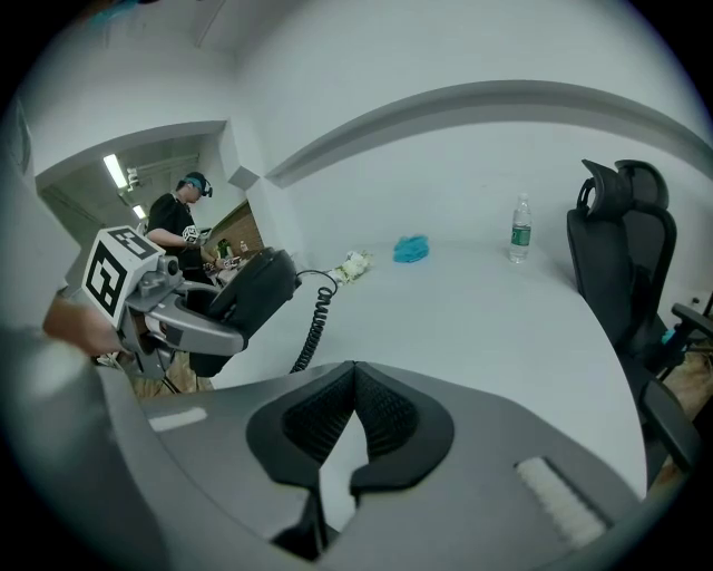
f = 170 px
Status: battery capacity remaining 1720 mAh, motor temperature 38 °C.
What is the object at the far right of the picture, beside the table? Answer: It is a black office chair.
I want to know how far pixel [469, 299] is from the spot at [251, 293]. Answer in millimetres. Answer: Approximately 440 mm.
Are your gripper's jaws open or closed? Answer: Closed at the tips
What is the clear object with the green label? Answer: It is a plastic water bottle.
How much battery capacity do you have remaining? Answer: 1720 mAh
